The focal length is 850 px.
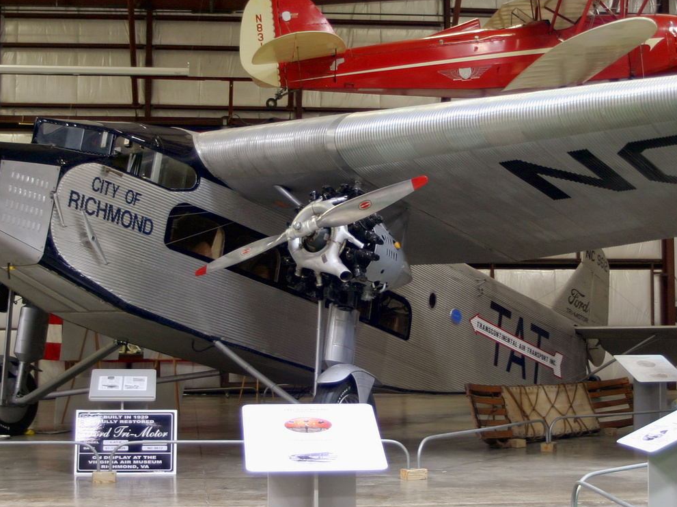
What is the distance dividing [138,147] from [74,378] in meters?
5.27

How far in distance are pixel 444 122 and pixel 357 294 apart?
2.12m

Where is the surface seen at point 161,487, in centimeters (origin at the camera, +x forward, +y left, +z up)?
(857, 179, -237)

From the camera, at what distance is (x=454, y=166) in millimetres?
9259

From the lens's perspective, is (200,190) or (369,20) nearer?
(200,190)

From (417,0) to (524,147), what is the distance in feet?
58.7

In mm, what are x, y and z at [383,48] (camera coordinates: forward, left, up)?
(15265, -811, 3677)

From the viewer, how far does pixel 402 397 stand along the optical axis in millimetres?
25243

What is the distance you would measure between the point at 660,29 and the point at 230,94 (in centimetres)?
1119

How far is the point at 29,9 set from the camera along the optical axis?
81.3 ft

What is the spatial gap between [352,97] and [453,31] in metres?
10.5

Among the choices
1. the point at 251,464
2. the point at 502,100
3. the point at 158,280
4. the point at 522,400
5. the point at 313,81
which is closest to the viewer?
the point at 251,464

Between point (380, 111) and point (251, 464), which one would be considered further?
point (380, 111)

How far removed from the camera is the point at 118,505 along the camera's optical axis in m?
7.59

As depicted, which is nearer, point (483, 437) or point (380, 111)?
point (380, 111)

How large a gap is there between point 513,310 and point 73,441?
801 centimetres

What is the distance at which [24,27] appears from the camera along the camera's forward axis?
24.9 m

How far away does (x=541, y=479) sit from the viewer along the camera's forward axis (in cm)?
920

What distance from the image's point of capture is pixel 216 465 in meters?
10.2

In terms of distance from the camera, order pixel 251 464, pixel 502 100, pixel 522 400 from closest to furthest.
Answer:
pixel 251 464 → pixel 502 100 → pixel 522 400

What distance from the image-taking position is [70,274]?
951 centimetres

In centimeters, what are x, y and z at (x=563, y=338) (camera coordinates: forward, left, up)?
(1527, -405, -153)

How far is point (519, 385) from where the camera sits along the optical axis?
14.0m
